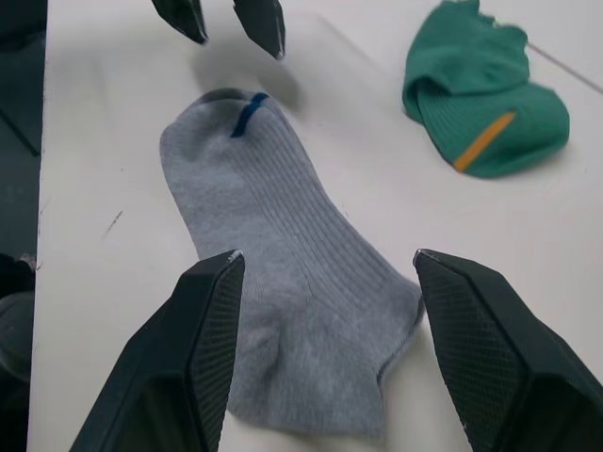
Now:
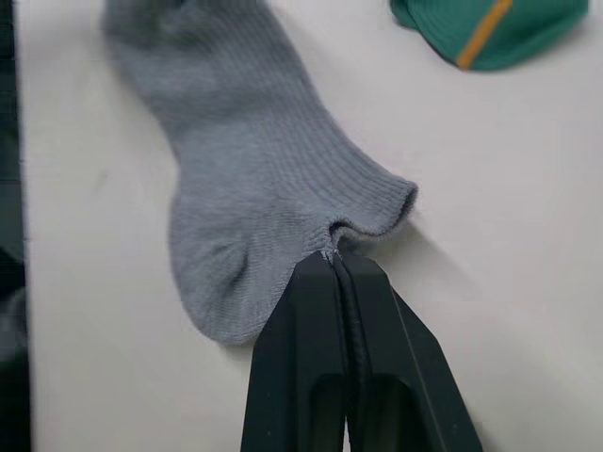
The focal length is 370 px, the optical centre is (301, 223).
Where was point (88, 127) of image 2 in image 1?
[107, 161]
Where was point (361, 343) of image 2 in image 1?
on the gripper
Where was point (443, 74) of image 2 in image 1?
[441, 173]
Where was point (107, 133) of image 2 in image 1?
[126, 171]
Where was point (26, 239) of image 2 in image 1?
[33, 265]
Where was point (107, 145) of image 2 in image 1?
[125, 184]
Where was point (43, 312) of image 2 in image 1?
[42, 344]
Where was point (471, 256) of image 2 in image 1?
hidden
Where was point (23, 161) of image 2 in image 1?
[38, 183]
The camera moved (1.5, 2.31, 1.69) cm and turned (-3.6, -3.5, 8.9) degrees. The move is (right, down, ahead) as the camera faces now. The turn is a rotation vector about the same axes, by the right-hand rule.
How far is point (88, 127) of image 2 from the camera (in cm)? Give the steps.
In image 1: (107, 161)
Lens distortion: small
Without the rotation = (107, 161) rotated by (3.6, 3.5, -8.9) degrees = (124, 168)
Disparity in y = 168 - 127 = 41 px
Pixels from centre = 168 - 223 = -55 px
Depth = (focal length · move down - pixels from centre · move ahead) / disparity = (370 · 2.31 - (-55) · 1.69) / 41 = (854.7 - (-92.95)) / 41 = 947.65 / 41 = 23.1 cm
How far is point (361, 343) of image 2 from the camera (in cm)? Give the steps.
In image 1: it moves with the camera, so can't triangulate
Depth ≈ 6.2 cm
